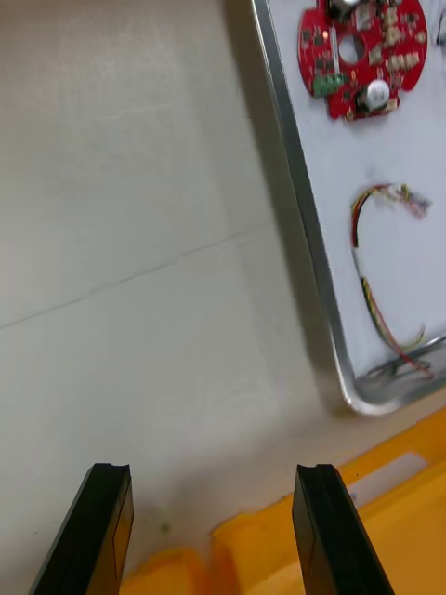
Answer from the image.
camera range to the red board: 0.251 m
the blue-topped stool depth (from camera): not found
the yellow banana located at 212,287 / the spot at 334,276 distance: not visible
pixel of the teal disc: not found
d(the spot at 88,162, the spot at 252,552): 0.290 m
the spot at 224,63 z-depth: 0.234 m
